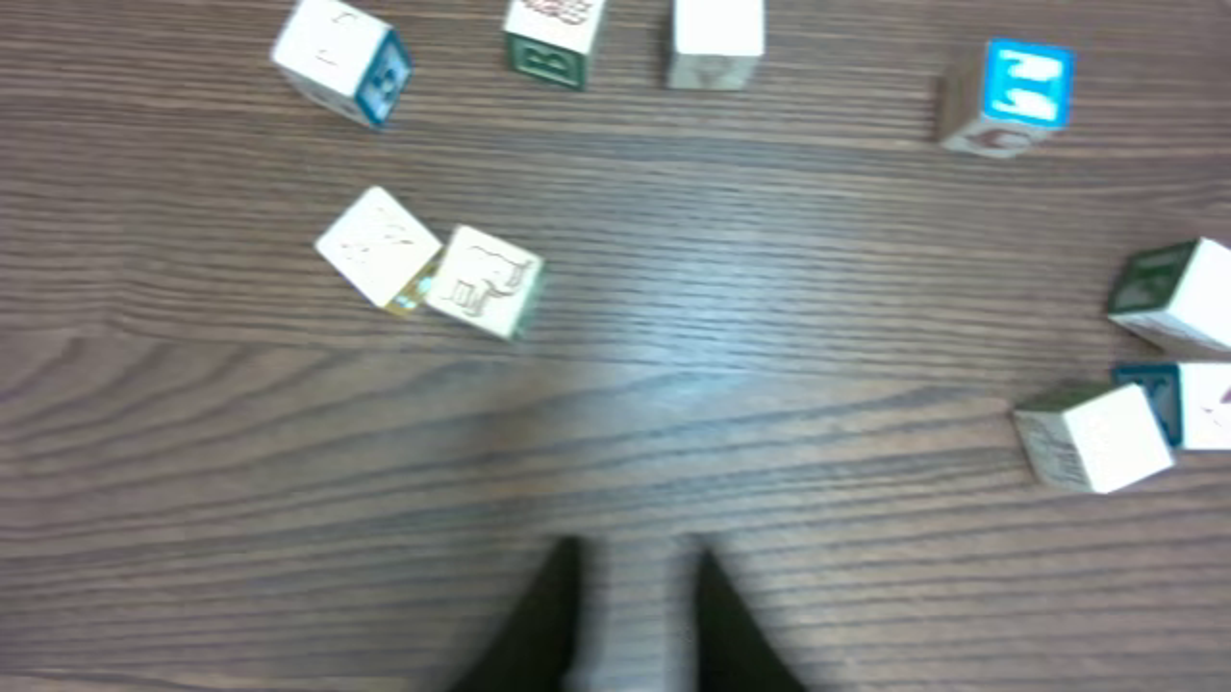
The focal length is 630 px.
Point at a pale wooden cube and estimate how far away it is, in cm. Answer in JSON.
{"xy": [377, 247], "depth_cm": 20.6}
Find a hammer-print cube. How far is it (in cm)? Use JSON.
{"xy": [1006, 93], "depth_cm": 21.7}
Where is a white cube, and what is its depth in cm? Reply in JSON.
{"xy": [1087, 429], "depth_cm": 21.2}
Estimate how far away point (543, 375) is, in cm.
23.6
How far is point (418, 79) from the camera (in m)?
0.241
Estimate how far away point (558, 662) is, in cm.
6.3
